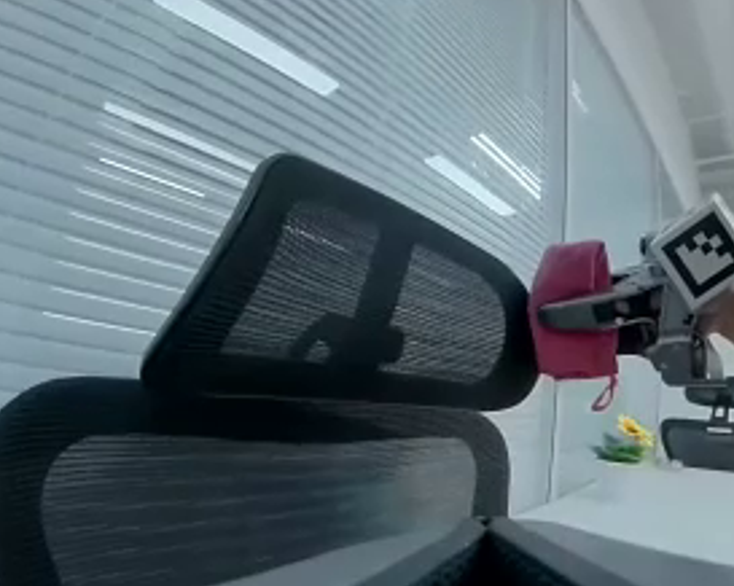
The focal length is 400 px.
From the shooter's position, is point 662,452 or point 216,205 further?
point 662,452

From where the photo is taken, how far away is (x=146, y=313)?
15.00 inches

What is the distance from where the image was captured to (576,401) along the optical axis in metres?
0.870

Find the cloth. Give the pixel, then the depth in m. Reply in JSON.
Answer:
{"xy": [568, 272], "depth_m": 0.338}

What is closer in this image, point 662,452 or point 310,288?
point 310,288

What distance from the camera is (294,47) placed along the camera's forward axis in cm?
50.5

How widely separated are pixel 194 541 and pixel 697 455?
1.655 meters

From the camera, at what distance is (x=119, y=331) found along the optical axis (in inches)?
14.35

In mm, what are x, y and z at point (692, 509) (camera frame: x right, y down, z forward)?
(674, 478, 619)

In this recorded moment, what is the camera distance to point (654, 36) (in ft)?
6.612

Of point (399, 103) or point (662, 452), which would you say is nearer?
point (399, 103)

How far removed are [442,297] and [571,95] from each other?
993 mm

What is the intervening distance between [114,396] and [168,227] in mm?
186

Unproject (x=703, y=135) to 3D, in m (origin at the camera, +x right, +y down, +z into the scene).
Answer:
(2.816, -1.448, 2.614)

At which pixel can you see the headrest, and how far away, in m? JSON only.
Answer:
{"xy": [337, 307], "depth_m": 0.309}

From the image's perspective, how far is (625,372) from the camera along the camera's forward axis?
118.0cm

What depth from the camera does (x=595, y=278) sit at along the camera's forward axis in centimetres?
32.4

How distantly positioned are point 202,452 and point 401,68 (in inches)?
24.01

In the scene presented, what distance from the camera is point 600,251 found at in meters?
0.324
